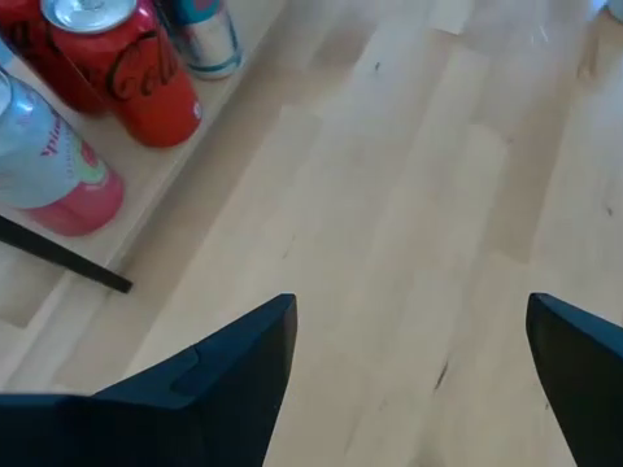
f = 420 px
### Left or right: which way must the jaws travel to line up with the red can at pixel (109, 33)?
Left

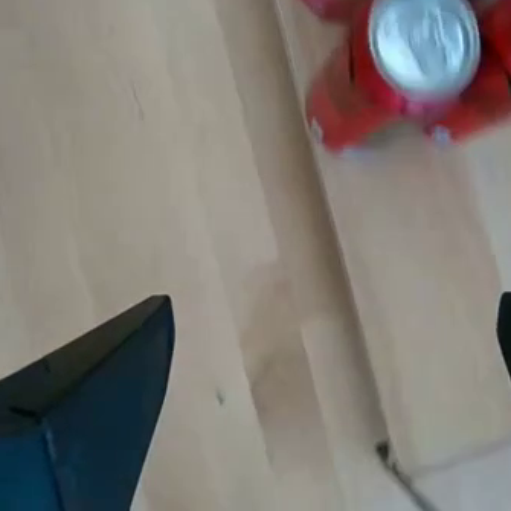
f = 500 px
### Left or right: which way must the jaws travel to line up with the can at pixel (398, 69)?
Right

